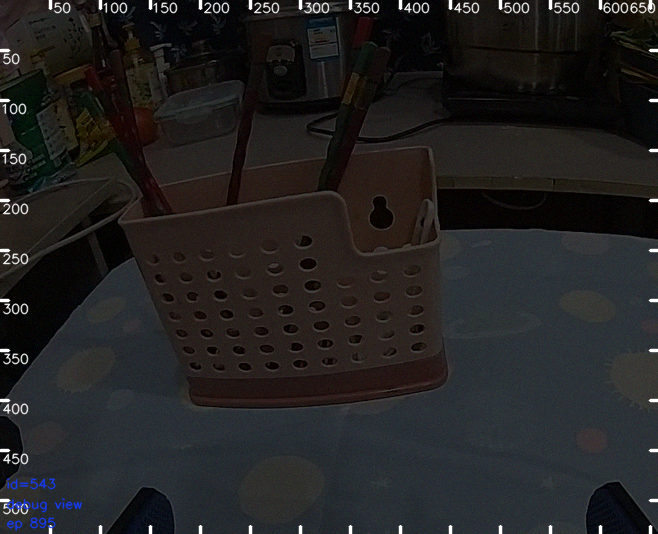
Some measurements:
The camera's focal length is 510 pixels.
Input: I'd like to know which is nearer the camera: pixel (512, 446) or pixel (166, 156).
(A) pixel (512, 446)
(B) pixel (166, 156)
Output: A
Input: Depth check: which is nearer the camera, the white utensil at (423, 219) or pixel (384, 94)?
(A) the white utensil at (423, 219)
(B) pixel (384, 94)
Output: A
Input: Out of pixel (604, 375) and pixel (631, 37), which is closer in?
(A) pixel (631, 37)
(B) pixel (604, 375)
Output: B
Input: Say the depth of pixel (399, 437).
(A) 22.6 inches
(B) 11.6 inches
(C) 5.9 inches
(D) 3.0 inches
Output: B
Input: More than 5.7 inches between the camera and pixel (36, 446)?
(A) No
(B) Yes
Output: B
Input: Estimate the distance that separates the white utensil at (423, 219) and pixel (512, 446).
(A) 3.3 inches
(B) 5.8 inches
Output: B
